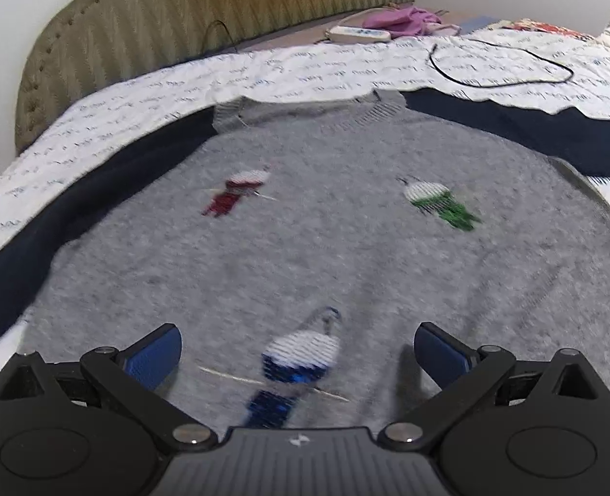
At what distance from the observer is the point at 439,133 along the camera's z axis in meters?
0.316

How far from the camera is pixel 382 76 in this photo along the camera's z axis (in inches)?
18.50

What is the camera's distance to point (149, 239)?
0.789ft

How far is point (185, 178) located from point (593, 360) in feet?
1.063

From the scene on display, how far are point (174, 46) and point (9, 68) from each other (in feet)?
1.600

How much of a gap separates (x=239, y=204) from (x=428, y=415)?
0.724 feet

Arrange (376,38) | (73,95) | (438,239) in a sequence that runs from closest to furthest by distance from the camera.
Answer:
(438,239) < (73,95) < (376,38)

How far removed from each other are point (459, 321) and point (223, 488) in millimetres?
146

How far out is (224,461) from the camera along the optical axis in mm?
52

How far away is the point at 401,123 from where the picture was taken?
33.7 centimetres

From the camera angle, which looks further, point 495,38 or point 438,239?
point 495,38

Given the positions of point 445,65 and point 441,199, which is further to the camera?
point 445,65

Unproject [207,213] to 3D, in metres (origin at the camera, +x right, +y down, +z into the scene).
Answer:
(-0.071, -0.025, 0.259)

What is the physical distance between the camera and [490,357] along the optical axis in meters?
0.088

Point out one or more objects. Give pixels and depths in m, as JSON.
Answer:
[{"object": "bed", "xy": [134, 97], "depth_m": 0.567}, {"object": "grey sweater", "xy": [327, 218], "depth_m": 0.238}]

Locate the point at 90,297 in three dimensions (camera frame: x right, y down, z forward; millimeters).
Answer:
(-136, 32, 200)

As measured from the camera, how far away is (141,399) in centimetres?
6.9

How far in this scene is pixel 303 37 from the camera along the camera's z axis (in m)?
1.053
